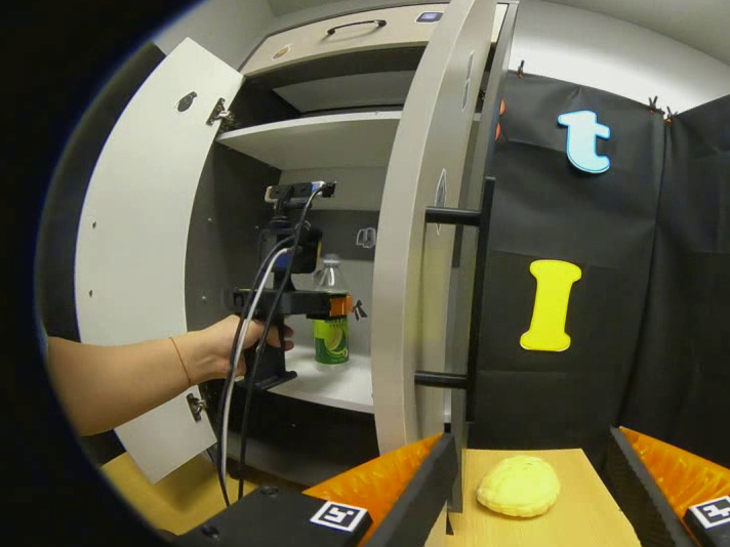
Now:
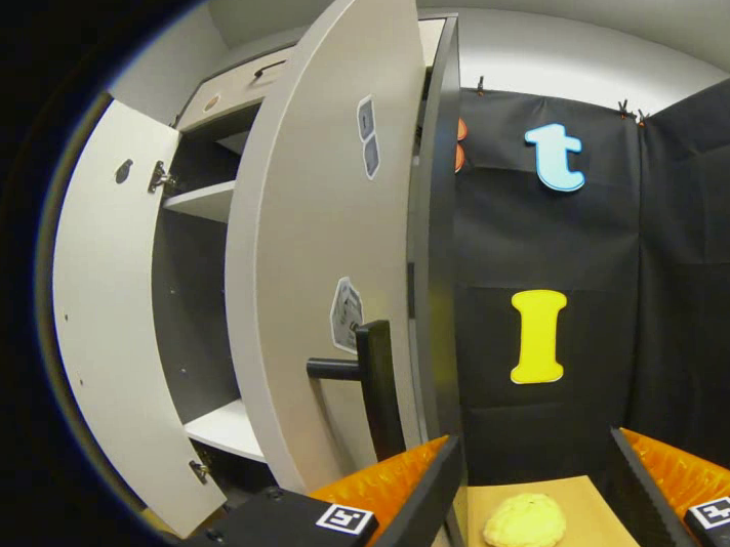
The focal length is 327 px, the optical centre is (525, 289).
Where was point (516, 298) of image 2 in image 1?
[534, 266]
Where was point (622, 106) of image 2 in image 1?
[652, 101]
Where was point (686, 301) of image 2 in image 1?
[694, 286]
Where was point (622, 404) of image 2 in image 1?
[623, 381]
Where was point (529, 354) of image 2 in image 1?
[540, 322]
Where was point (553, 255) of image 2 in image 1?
[573, 230]
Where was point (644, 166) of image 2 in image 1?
[667, 158]
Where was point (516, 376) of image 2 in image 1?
[525, 342]
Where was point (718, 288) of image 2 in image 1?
[725, 276]
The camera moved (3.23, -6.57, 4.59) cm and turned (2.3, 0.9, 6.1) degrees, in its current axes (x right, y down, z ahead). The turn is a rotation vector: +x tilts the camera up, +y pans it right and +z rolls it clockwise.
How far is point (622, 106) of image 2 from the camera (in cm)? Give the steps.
In image 1: (652, 101)
Lens distortion: too large to triangulate
Depth ≈ 108.1 cm
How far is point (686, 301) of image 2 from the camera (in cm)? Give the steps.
In image 1: (694, 286)
Lens distortion: too large to triangulate
Depth ≈ 86.9 cm
